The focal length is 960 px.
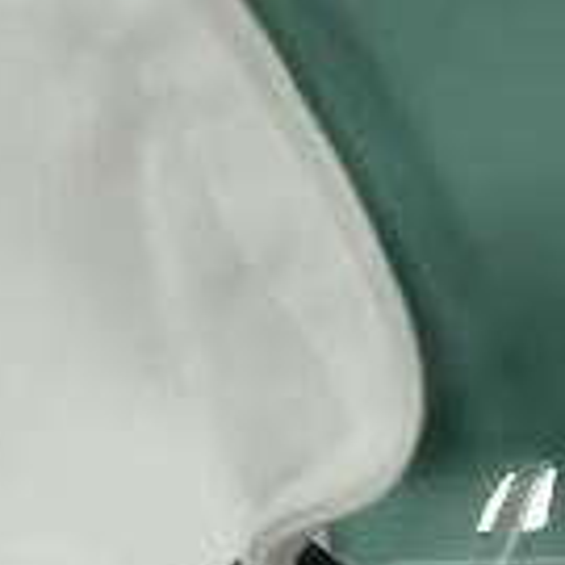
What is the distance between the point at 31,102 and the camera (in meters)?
0.162

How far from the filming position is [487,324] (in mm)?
151

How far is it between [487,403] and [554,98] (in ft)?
0.183

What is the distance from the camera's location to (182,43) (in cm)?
14.8

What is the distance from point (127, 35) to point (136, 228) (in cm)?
3.2

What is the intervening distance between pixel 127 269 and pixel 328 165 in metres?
0.043

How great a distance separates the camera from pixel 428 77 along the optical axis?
13.3cm

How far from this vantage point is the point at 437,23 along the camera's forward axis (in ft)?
0.419

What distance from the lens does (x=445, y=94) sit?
133 millimetres

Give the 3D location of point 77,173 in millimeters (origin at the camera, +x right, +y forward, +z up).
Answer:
(-35, 164, 18)

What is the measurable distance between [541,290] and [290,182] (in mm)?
42

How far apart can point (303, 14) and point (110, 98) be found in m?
0.035

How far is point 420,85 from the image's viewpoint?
0.134 meters

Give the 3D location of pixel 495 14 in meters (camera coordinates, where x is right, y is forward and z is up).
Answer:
(0.027, 0.125, 0.033)

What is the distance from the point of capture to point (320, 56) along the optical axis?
0.464 ft

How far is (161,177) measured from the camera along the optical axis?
15.9cm

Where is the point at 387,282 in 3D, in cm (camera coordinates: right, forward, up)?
(1.7, 15.5, 0.0)
